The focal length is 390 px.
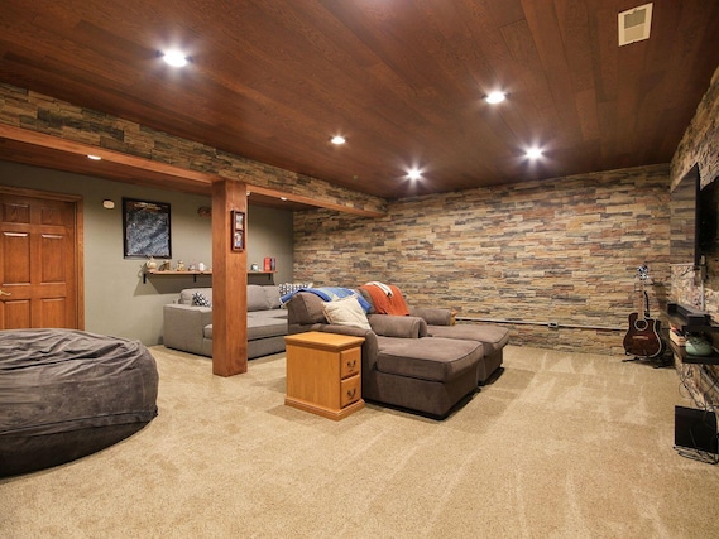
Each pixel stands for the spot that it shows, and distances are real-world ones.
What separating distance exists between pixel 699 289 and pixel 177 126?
4.57m

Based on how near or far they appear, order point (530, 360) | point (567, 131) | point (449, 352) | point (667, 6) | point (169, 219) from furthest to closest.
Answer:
point (169, 219), point (530, 360), point (567, 131), point (449, 352), point (667, 6)

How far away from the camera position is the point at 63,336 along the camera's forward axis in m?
2.86

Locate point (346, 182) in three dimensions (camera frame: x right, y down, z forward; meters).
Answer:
(-0.20, -1.30, 5.77)

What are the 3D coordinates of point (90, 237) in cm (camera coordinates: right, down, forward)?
(-364, -43, 508)

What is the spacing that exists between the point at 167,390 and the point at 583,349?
201 inches

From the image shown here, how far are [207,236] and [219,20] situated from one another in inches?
196

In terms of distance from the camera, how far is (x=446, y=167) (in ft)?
16.1

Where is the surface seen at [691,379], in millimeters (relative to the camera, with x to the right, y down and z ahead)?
(2900, 961, 3499)

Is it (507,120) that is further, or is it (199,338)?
(199,338)

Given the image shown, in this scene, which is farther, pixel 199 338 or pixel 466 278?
pixel 466 278

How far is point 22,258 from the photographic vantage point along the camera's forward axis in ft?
15.0

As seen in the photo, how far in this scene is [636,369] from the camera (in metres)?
4.49

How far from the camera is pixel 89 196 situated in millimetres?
5060

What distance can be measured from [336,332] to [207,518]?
1.82 m

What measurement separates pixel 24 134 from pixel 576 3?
11.8 feet

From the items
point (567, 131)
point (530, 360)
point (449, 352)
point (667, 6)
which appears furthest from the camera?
point (530, 360)

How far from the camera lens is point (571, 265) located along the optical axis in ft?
17.7

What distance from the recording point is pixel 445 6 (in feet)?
6.28

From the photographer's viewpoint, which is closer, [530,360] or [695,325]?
[695,325]

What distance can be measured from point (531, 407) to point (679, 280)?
7.59ft

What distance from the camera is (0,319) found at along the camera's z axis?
14.5 ft

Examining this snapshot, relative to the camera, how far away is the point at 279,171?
489 centimetres
